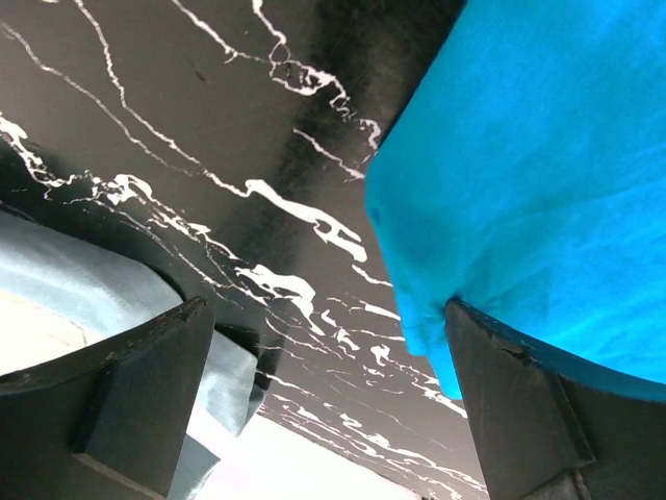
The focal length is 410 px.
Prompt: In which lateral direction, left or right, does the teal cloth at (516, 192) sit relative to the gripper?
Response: Right, no doubt.

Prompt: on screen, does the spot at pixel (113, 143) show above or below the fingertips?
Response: The spot at pixel (113, 143) appears above the fingertips in the photo.

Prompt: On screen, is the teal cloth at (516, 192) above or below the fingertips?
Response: The teal cloth at (516, 192) appears above the fingertips in the photo.

